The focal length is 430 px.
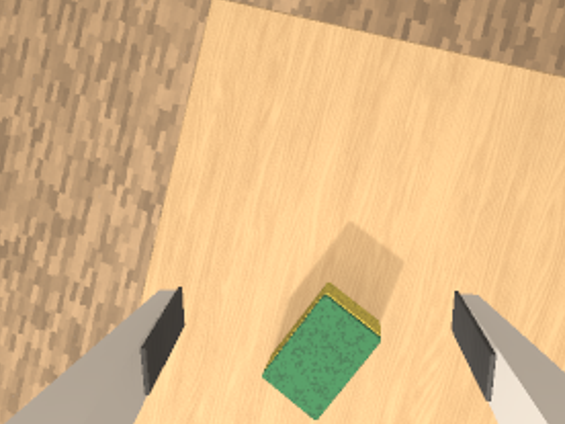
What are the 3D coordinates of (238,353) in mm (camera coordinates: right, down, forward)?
(-42, 142, 466)

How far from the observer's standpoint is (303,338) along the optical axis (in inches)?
16.00

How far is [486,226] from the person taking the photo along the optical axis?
15.53 inches

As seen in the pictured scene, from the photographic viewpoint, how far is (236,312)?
46.0 centimetres

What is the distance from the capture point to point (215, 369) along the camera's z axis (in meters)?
0.474

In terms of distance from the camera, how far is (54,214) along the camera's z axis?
4.667 feet

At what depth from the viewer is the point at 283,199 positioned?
0.430m

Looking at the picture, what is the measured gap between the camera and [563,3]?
1.020m

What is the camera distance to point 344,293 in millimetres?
431

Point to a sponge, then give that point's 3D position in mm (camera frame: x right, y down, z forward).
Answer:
[322, 351], at (38, 123, 405)
